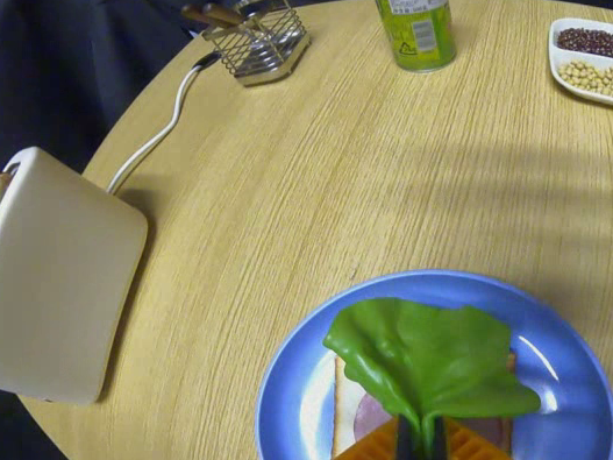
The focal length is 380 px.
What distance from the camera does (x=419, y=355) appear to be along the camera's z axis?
14.4cm

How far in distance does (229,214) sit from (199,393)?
6.73 inches

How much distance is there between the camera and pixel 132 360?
0.318 meters

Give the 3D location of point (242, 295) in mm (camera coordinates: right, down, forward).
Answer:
(-51, 55, 289)

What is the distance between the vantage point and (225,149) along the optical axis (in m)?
0.389

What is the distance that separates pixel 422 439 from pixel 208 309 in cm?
22.0

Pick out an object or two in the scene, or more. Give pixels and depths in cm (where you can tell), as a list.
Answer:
- blue plate (570, 407): 14.4 cm
- leafy greens (428, 356): 14.3 cm
- bread (346, 403): 19.1 cm
- toaster (45, 278)

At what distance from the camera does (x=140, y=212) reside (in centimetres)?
36.8

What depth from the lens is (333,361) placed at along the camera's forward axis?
0.214 m

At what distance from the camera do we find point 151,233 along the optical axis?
37.8cm

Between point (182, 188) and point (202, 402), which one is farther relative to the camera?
point (182, 188)

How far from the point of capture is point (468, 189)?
0.251 metres

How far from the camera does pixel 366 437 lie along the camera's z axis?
116 mm

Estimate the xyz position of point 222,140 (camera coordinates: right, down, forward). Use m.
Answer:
(-0.095, -0.110, 0.401)

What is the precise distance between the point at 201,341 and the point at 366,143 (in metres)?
0.227

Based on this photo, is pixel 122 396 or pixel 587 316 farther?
pixel 122 396

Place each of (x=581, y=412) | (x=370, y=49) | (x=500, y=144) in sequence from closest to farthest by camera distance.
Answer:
(x=581, y=412), (x=500, y=144), (x=370, y=49)

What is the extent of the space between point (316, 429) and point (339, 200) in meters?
0.186
